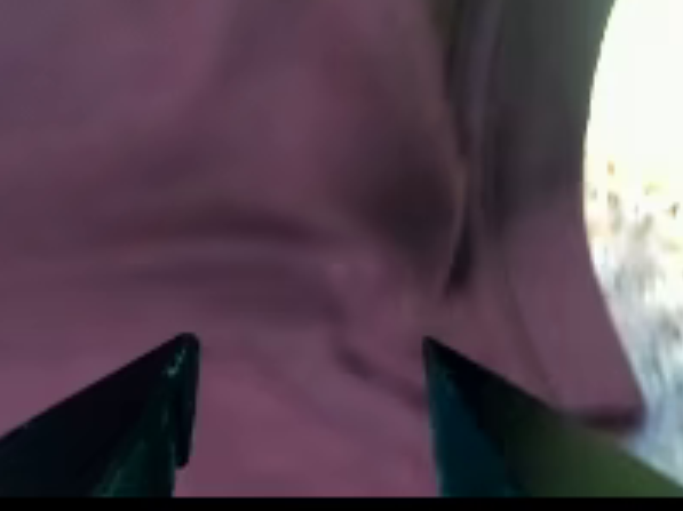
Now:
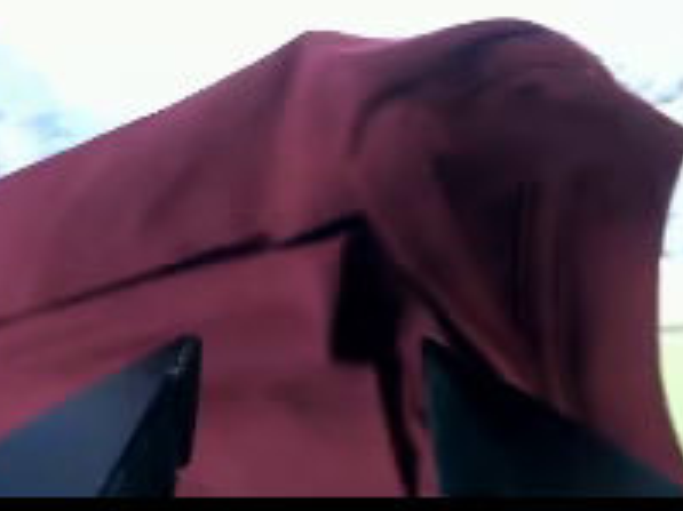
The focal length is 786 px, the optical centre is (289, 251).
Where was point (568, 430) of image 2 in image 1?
on the gripper
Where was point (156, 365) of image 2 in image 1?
on the gripper
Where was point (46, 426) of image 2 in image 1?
on the gripper
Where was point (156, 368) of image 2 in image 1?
on the gripper
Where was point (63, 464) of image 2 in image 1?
on the gripper
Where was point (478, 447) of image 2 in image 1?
on the gripper
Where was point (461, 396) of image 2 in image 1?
on the gripper
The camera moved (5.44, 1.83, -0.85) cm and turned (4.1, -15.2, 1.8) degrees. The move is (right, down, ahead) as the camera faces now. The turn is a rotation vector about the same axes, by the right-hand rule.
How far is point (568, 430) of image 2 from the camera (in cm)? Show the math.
Match in image 1: it moves with the camera, so can't triangulate
Estimated depth ≈ 12.1 cm
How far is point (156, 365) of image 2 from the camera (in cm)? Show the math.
Match in image 1: it moves with the camera, so can't triangulate
Estimated depth ≈ 14.7 cm
